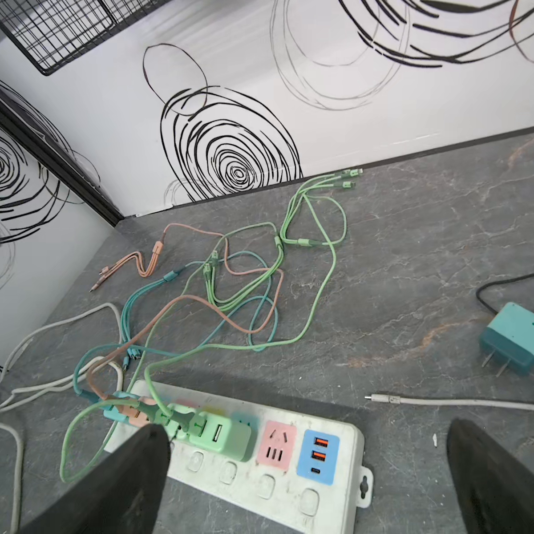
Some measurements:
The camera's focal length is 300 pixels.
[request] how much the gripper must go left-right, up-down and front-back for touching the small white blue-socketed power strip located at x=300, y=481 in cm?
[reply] 0.3 to the left; 17.8 down; 8.6 forward
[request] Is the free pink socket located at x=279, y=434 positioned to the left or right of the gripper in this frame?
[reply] left
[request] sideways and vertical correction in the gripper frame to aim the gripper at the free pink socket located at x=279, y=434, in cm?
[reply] 2.3 to the left; 17.2 down
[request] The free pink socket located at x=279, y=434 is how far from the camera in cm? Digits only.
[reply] 28.0
